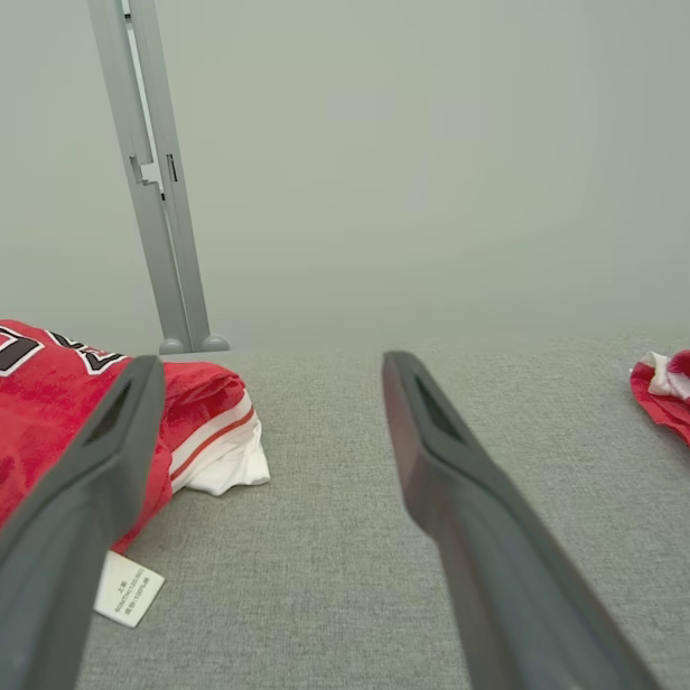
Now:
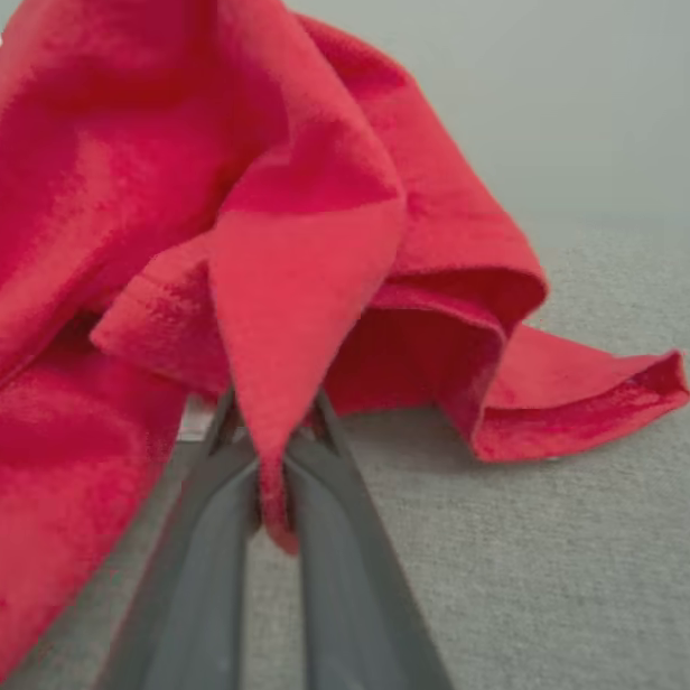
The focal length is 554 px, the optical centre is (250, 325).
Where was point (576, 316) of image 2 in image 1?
[474, 376]
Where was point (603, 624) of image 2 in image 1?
hidden
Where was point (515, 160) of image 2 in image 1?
[457, 305]
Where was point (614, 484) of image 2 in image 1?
[495, 443]
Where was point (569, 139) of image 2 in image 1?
[490, 284]
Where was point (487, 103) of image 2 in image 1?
[425, 271]
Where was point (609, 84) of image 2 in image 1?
[504, 244]
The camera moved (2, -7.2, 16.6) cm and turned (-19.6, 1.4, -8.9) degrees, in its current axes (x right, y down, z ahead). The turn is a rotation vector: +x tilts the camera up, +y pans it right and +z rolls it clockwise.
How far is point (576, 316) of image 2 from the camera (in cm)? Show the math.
Match in image 1: (474, 376)
Lens distortion: small
Corrected for the turn = (474, 376) rotated by (19.6, -1.4, 8.9) degrees = (466, 219)
Parallax in x = 466 - 576 = -110 px
Pixels from centre = 466 - 250 = 216 px
Depth = (focal length × move right - pixels from centre × move ahead) / parallax = (554 × 2 - 216 × 16.6) / (-110) = (1108 - 3585.6) / (-110) = -2477.6 / (-110) = 22.5 cm
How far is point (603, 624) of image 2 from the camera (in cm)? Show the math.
Match in image 1: hidden, so can't triangulate
Estimated depth ≈ 13.8 cm
